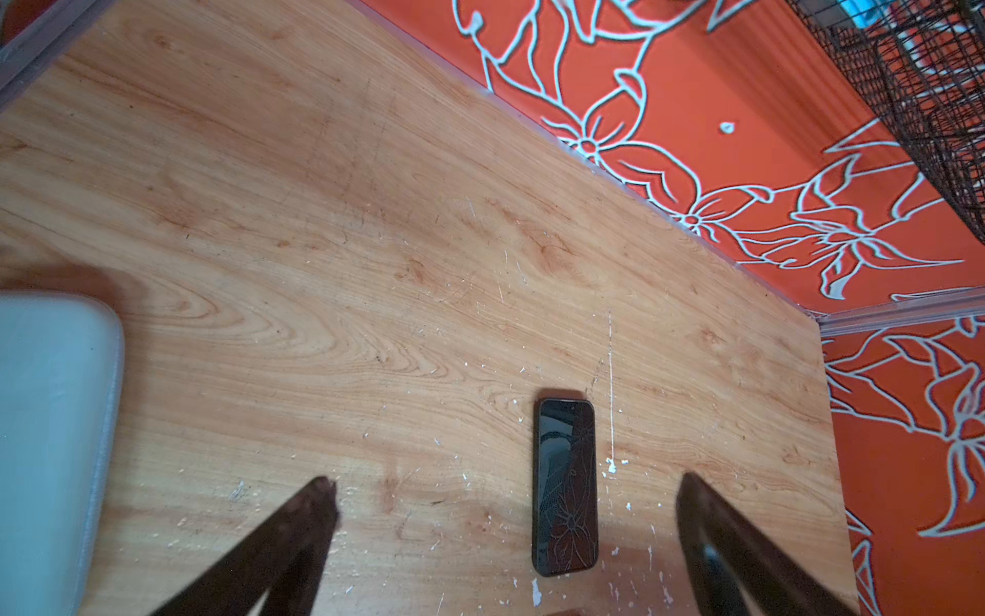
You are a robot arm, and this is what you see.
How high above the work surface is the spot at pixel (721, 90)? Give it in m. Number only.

0.153

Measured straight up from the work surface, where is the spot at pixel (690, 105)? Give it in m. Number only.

0.121

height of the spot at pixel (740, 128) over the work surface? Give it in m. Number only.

0.137

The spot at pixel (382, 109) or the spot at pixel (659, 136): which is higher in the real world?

spot at pixel (659, 136)

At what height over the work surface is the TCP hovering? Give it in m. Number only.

0.224

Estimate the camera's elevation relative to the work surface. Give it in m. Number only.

0.318

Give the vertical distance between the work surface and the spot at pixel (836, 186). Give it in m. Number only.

0.163

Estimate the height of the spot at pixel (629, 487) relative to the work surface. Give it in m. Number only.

0.000

